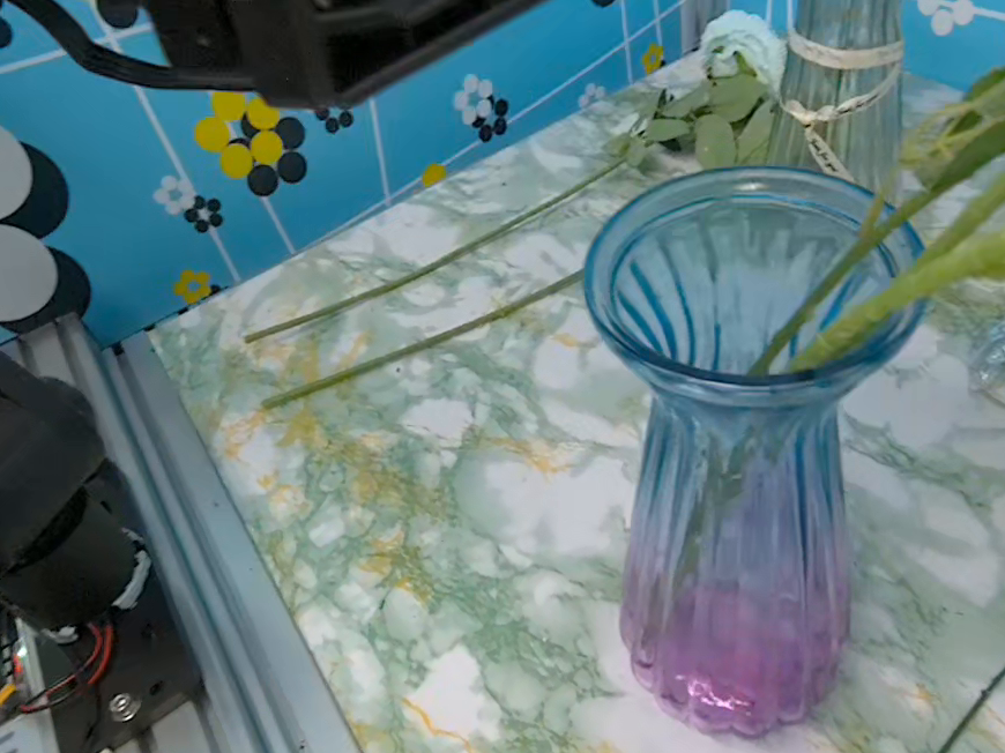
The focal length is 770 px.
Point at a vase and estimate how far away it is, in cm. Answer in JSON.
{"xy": [714, 253], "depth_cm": 27.2}
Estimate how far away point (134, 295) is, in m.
0.684
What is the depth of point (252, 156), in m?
0.688
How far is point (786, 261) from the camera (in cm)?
26.7
